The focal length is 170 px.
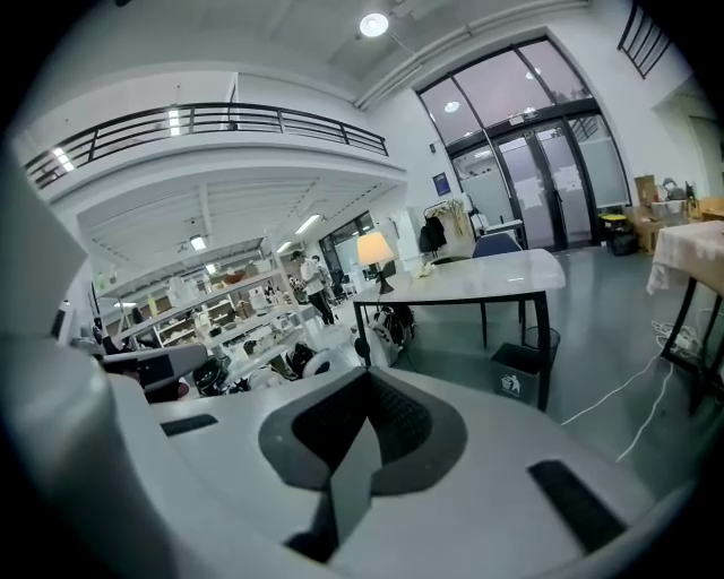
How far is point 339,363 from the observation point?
1.74m

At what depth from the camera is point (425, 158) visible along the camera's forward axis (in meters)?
3.15

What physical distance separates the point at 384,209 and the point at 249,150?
336.0 cm

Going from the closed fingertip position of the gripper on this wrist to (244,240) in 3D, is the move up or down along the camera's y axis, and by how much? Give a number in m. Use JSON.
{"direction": "up", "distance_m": 0.508}

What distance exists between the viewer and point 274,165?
1.66 meters

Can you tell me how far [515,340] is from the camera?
1.07 metres

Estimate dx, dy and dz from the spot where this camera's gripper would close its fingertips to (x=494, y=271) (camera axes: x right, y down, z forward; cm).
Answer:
(62.7, -11.2, 60.5)

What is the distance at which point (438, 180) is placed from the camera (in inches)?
124.66

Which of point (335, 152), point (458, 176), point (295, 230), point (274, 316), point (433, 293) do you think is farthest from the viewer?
point (295, 230)

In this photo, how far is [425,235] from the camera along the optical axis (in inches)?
134.75

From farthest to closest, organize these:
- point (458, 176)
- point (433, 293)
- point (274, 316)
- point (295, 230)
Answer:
point (295, 230), point (458, 176), point (274, 316), point (433, 293)

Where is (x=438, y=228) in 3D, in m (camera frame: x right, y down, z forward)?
(1.544, -1.178, 3.408)

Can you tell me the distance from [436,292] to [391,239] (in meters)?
3.45

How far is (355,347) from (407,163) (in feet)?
13.22

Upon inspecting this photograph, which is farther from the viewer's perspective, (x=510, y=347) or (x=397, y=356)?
(x=397, y=356)

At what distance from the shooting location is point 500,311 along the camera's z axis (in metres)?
1.53

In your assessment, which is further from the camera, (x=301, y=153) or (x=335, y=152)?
(x=335, y=152)

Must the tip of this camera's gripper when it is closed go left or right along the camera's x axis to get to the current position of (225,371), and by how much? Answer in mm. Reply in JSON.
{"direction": "left", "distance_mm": 1405}

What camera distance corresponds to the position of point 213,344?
130.9cm

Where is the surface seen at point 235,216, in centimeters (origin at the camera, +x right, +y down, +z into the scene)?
(-257.1, -134.0, 279.0)

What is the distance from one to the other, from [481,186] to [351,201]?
11.125ft

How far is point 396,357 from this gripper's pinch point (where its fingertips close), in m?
1.52

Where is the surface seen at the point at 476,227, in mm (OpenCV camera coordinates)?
(2049, -1042, 2768)

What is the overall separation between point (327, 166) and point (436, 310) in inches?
99.91

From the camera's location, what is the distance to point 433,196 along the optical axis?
3.34 metres

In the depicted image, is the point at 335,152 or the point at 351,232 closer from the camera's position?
the point at 335,152

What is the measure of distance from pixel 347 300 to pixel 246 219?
3695 millimetres
